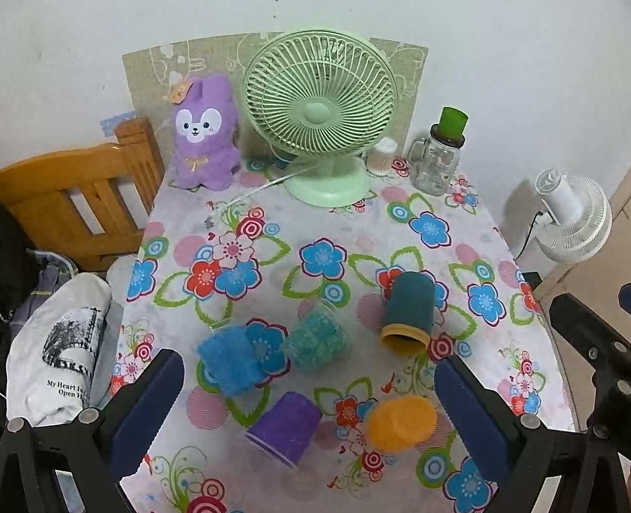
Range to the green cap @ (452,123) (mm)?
~484 millimetres
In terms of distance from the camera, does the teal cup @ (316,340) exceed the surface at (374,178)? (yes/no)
no
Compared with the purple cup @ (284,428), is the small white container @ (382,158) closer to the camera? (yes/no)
no
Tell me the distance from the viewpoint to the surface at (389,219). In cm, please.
~55.4 centimetres
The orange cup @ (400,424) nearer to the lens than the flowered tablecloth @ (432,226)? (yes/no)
yes
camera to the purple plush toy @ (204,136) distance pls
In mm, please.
~494 millimetres
